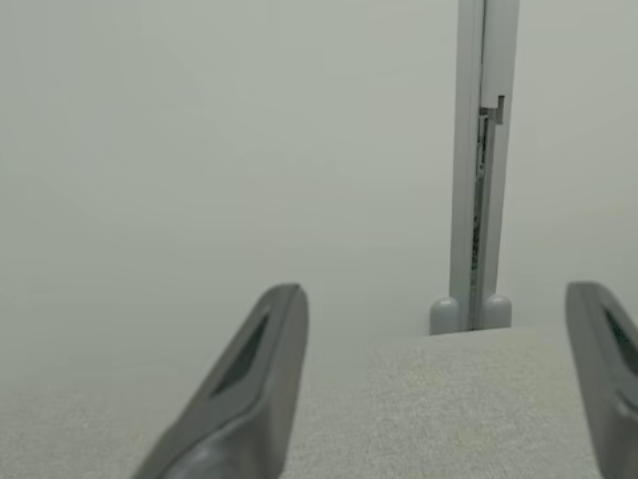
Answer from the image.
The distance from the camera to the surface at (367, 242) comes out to 816 millimetres.
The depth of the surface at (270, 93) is 743 millimetres.
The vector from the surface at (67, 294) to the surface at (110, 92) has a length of 242 millimetres.
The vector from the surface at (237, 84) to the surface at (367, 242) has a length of 238 millimetres.
